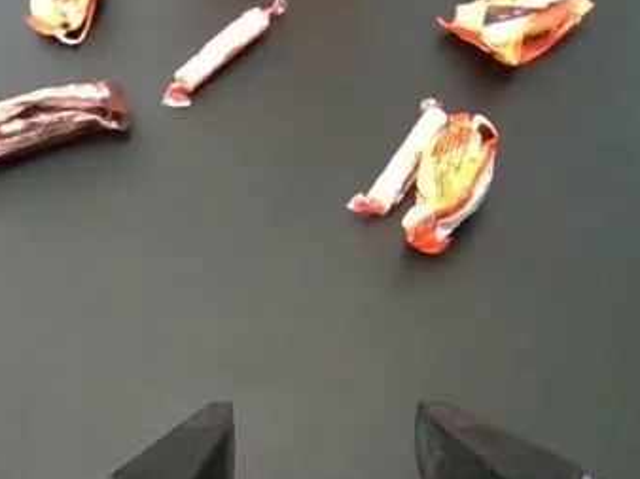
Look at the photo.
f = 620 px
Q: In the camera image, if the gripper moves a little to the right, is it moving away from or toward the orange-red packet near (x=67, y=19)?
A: away from
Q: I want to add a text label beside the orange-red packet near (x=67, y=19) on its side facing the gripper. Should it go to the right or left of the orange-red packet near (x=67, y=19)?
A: right
